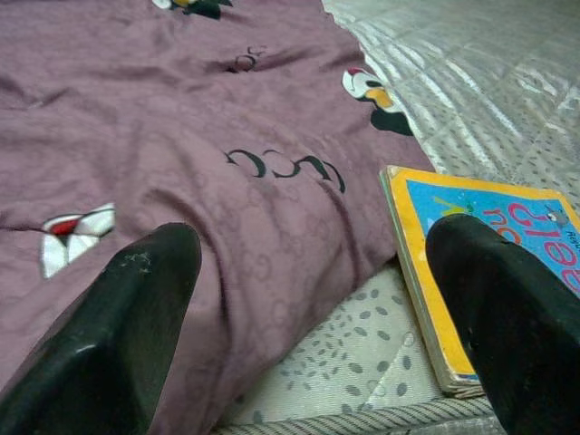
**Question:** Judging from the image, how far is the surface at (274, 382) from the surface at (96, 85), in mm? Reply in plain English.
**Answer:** Taking depth into account, the surface at (274, 382) and the surface at (96, 85) are 300 millimeters apart.

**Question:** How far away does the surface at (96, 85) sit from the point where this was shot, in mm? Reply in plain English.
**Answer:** Along the camera's viewing axis, the surface at (96, 85) is 333 millimeters out.

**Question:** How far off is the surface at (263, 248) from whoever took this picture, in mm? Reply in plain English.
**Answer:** From the viewpoint of this photo, the surface at (263, 248) is 169 millimeters away.

